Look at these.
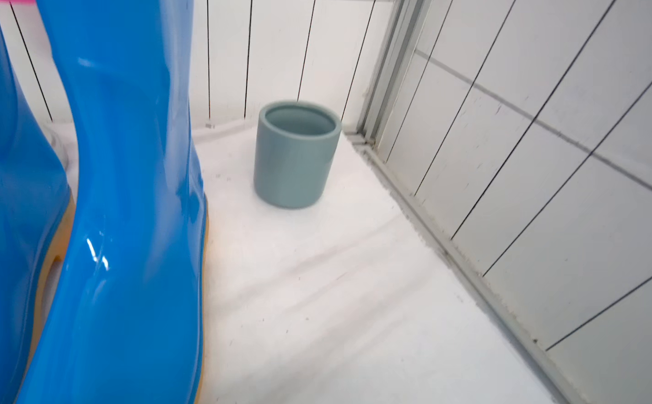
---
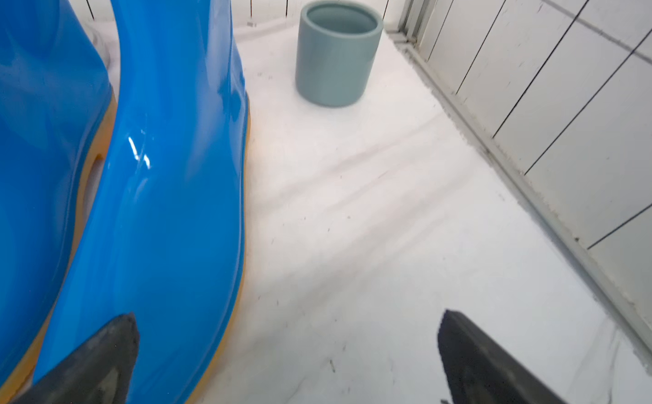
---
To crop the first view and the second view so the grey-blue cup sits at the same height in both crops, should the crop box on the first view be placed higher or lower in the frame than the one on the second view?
lower

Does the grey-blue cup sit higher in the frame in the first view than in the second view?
no

